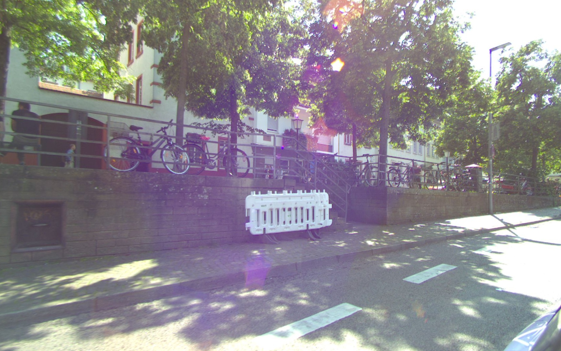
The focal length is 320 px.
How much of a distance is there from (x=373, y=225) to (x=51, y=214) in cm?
822

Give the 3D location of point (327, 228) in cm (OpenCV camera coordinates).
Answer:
(125, 136, 871)

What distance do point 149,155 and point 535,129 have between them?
21.8 m

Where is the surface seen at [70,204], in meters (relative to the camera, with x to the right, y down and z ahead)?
(-3.49, 0.47, 5.19)

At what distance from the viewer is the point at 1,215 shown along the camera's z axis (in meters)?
4.63

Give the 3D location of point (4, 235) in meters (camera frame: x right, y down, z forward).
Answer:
(-4.17, 0.87, 4.65)

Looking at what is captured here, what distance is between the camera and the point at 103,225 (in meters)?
5.46

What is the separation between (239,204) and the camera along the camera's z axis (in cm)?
710

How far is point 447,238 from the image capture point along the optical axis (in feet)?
27.6

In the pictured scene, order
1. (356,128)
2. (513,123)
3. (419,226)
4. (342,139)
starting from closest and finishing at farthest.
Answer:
(419,226) < (356,128) < (513,123) < (342,139)

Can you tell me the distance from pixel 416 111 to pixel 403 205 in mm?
4200

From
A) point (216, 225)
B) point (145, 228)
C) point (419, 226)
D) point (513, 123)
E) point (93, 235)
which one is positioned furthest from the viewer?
point (513, 123)

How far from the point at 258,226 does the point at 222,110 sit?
852 cm

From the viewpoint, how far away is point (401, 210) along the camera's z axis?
10743 millimetres

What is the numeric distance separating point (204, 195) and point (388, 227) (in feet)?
18.8

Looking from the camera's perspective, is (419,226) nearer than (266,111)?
Yes

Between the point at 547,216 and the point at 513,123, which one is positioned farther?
the point at 513,123

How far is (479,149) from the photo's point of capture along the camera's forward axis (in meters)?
28.7

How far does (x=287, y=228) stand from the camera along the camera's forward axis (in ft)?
24.1

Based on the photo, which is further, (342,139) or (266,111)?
(342,139)

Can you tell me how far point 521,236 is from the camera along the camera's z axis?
900 centimetres

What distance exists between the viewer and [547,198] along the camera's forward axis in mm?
19196

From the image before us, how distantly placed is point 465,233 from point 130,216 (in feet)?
27.8
